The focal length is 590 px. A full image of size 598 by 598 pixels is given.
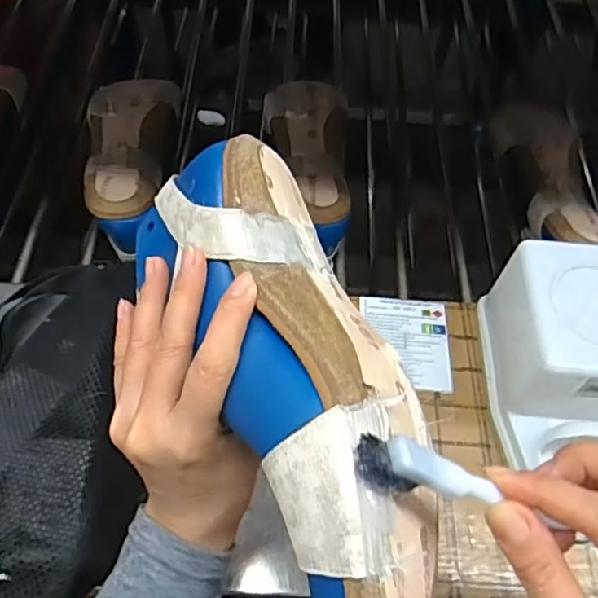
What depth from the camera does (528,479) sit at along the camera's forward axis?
0.235 metres

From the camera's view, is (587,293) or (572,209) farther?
(572,209)

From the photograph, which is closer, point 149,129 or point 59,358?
point 59,358

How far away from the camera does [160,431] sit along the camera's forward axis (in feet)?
0.884

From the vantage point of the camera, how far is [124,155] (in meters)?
0.604

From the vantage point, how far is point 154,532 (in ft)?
0.997

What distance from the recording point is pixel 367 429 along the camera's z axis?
227 mm

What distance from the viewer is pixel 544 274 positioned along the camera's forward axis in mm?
423

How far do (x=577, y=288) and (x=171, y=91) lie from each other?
0.486 metres

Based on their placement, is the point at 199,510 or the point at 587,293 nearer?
the point at 199,510

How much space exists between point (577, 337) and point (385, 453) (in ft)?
0.818

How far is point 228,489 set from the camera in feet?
0.957

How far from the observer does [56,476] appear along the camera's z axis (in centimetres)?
36.7

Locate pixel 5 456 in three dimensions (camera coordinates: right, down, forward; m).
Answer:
(-0.186, 0.099, 0.378)

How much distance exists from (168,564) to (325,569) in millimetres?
119

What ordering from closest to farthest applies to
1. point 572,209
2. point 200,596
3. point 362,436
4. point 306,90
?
point 362,436 < point 200,596 < point 572,209 < point 306,90

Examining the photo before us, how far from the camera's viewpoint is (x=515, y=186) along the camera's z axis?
63.6 centimetres

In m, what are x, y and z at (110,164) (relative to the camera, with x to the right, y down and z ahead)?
(-0.192, -0.138, 0.594)

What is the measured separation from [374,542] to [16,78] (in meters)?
0.705

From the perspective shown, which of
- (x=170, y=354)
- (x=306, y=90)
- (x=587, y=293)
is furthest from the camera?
(x=306, y=90)

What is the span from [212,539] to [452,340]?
0.944 feet

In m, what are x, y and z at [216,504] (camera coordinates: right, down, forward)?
(-0.040, 0.100, 0.295)

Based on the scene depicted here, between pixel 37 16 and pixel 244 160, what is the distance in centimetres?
77.7
